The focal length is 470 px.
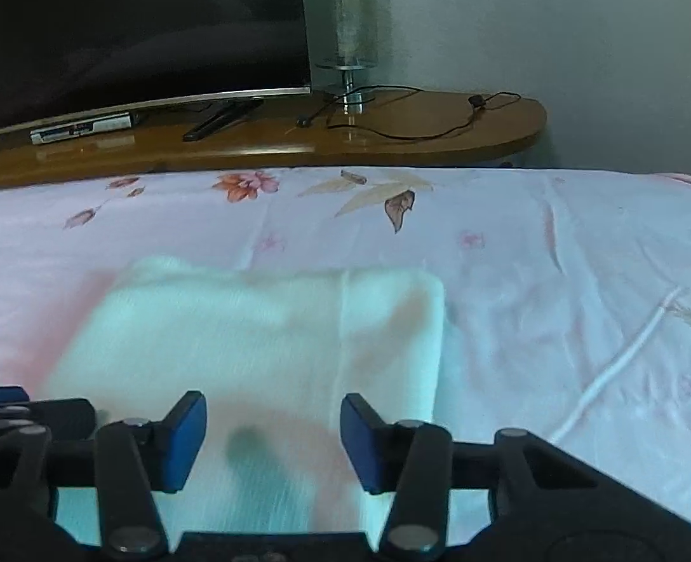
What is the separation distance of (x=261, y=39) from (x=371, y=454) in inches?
33.99

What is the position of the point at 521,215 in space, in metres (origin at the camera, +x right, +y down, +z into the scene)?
(0.156, -0.057, 0.394)

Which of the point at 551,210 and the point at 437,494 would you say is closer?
the point at 437,494

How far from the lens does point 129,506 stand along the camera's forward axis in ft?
0.195

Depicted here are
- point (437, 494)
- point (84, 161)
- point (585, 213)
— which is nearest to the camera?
point (437, 494)

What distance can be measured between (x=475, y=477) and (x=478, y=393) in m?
0.158

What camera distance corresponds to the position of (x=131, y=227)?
39.4 centimetres

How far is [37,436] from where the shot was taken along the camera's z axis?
7.4 cm

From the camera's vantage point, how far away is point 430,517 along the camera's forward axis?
2.49 inches

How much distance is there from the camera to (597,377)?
0.245 meters

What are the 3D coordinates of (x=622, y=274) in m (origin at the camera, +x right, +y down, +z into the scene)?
(0.218, -0.006, 0.324)

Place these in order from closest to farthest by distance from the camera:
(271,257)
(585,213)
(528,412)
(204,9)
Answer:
(528,412)
(271,257)
(585,213)
(204,9)

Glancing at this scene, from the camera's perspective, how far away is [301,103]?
96.5cm

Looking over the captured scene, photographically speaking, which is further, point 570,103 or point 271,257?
point 570,103

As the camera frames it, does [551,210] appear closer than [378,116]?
Yes

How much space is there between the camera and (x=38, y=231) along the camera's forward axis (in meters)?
0.398

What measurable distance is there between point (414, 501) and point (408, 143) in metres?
0.759

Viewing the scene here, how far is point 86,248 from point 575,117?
1145mm

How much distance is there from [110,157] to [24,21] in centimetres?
41.1

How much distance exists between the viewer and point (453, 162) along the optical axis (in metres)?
0.763

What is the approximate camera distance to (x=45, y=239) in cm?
38.4

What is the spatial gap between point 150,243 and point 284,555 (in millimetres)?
360

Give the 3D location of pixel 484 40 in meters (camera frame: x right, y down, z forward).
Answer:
(0.348, -0.564, 0.987)
